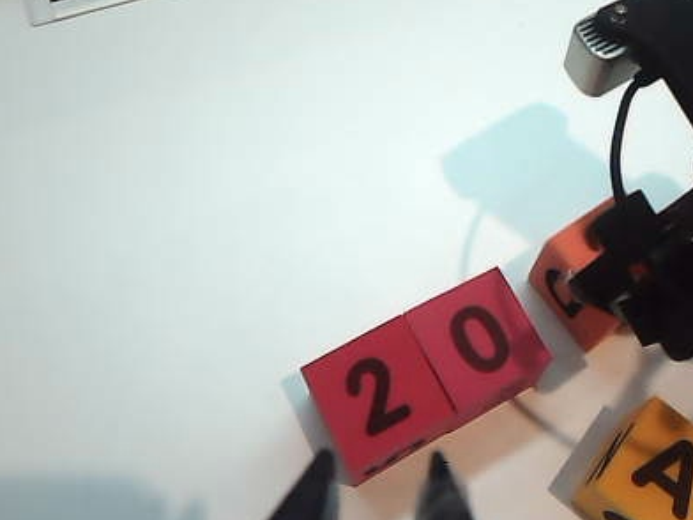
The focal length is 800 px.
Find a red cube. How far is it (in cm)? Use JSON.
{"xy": [379, 397], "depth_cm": 34.7}
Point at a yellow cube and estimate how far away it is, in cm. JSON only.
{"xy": [662, 487], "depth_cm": 33.9}
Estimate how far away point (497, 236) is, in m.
0.44
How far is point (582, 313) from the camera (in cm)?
39.8
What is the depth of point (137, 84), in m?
0.47
